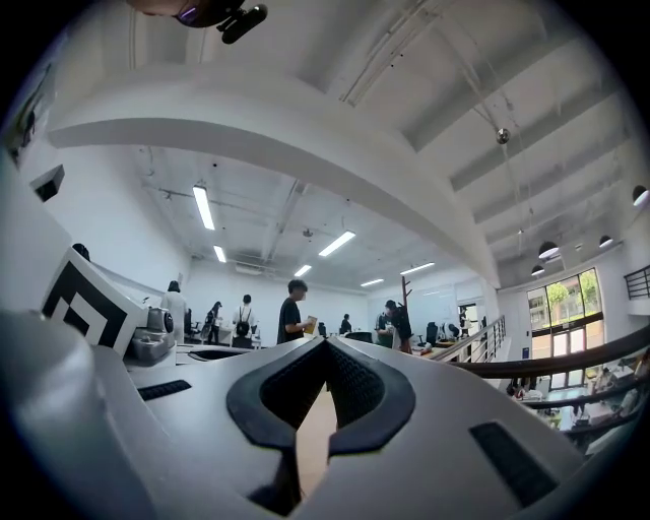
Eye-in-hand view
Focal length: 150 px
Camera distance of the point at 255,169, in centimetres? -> 210.3
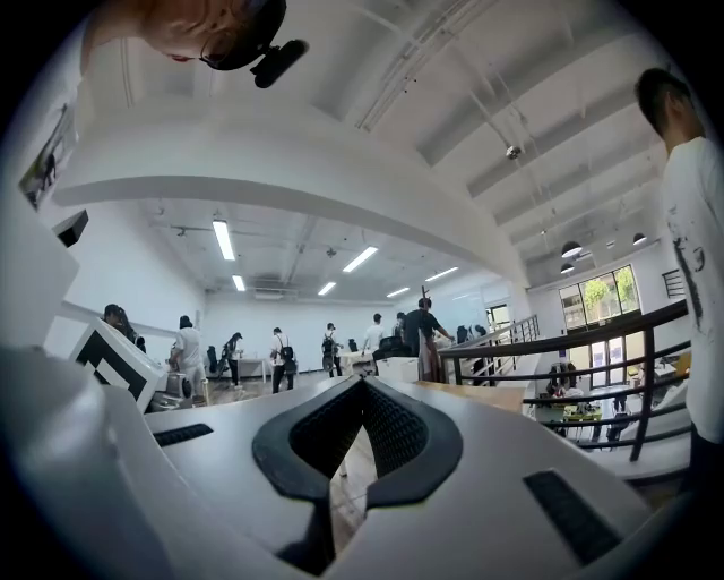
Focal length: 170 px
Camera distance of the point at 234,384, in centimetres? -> 372.7
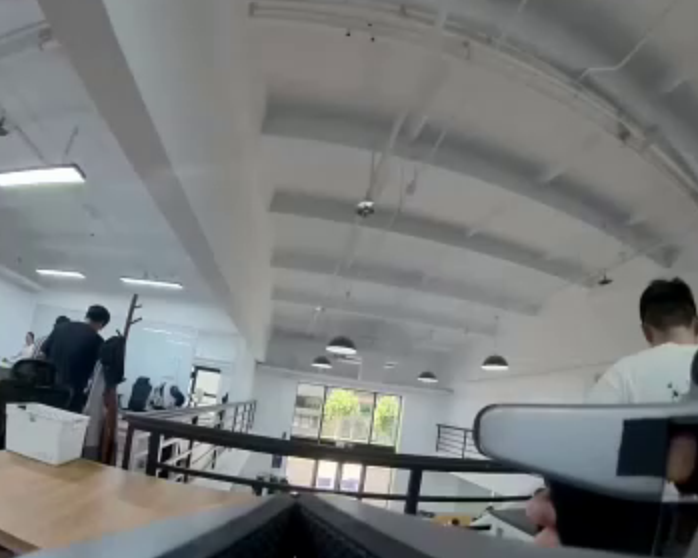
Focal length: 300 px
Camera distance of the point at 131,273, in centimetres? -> 476.3
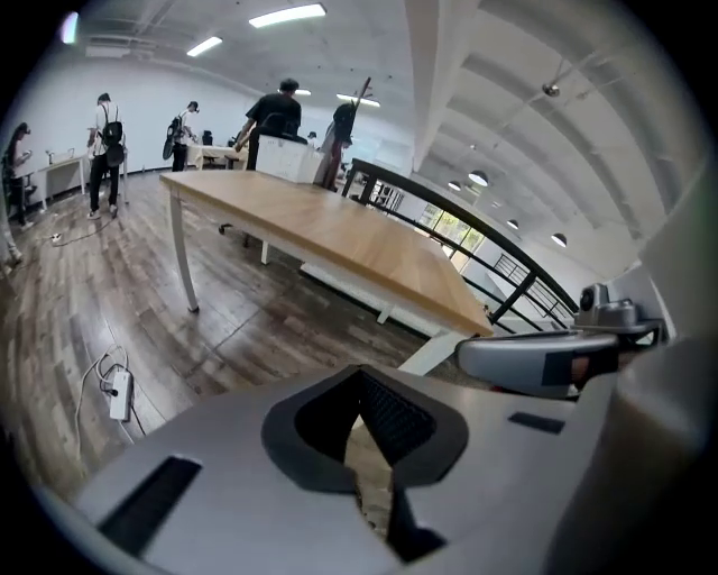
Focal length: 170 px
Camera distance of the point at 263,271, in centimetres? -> 132.7
